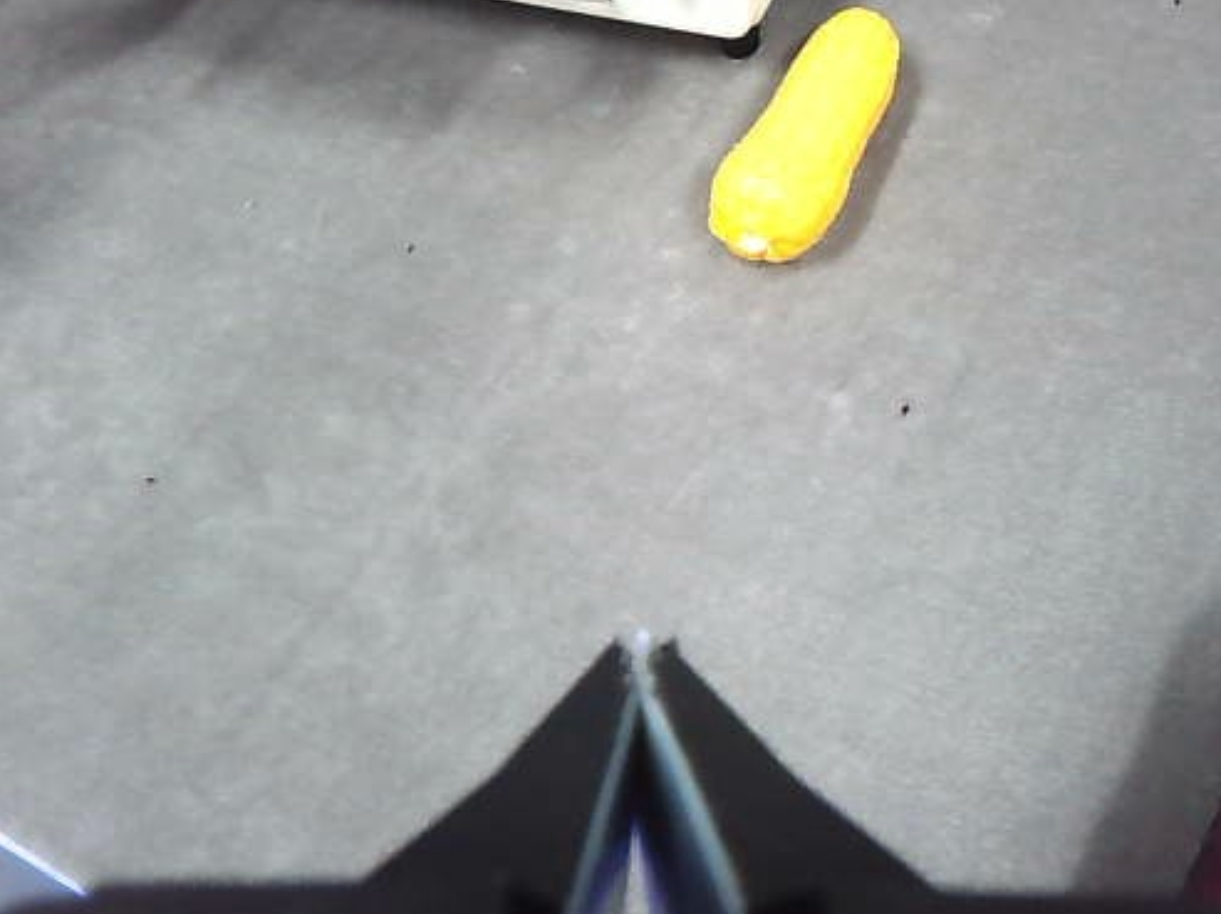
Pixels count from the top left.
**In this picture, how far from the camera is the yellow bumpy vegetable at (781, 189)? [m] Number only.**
0.393

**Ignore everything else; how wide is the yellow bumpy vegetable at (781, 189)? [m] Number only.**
0.040

